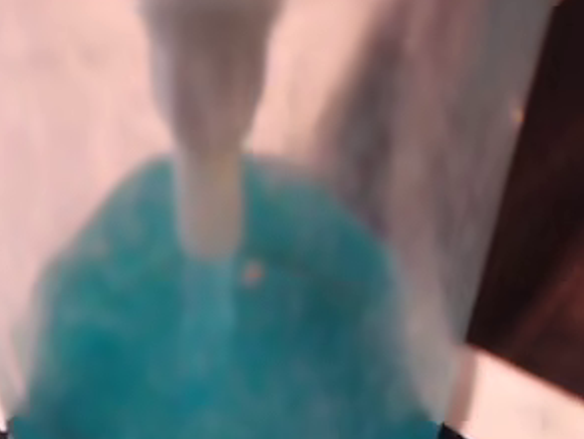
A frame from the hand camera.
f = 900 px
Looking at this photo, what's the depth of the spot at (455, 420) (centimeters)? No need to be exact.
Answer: 15cm
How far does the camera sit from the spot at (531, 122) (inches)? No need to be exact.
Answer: 14in
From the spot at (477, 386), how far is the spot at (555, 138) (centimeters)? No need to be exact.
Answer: 25cm
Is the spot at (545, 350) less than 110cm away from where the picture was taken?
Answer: yes
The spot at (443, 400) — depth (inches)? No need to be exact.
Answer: 6in
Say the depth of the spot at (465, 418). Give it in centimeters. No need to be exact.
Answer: 15cm
